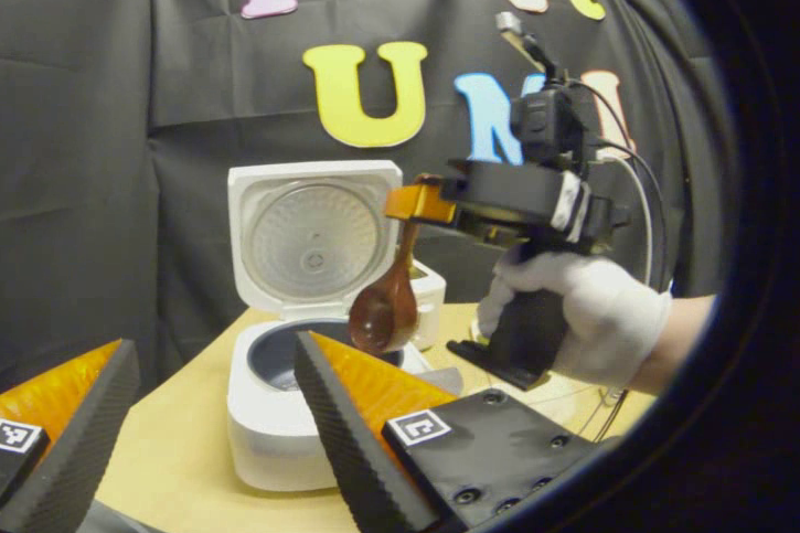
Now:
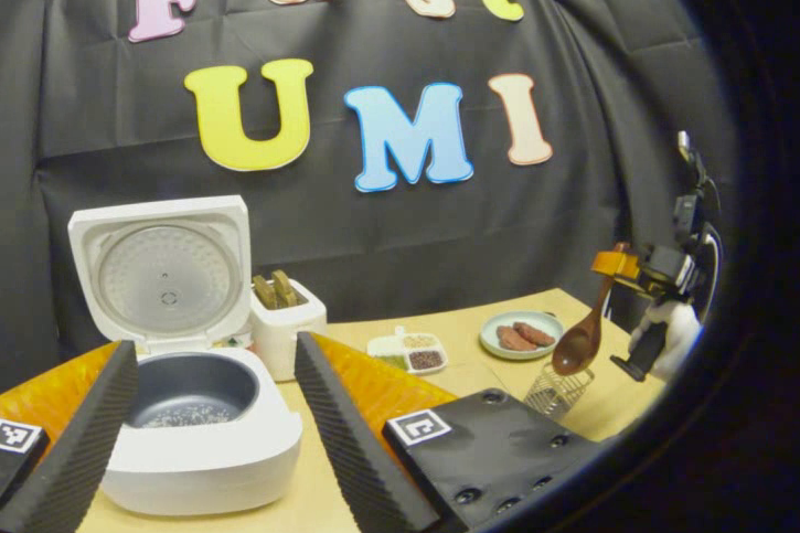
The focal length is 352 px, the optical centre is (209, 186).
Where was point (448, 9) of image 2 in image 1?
[541, 4]
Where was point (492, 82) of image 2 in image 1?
[584, 77]
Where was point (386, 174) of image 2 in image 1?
[493, 159]
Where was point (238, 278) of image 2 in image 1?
[385, 243]
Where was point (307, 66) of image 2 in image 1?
[421, 50]
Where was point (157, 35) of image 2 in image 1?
[270, 13]
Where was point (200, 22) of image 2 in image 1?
[313, 2]
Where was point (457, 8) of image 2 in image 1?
[548, 3]
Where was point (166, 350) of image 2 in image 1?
[301, 316]
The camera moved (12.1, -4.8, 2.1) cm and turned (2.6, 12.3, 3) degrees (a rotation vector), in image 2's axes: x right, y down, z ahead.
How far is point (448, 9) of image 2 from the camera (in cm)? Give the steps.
Match in image 1: (541, 4)
Lens distortion: too large to triangulate
Depth ≈ 83.1 cm
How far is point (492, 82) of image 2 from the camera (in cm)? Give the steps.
Match in image 1: (584, 77)
Lens distortion: too large to triangulate
Depth ≈ 79.3 cm
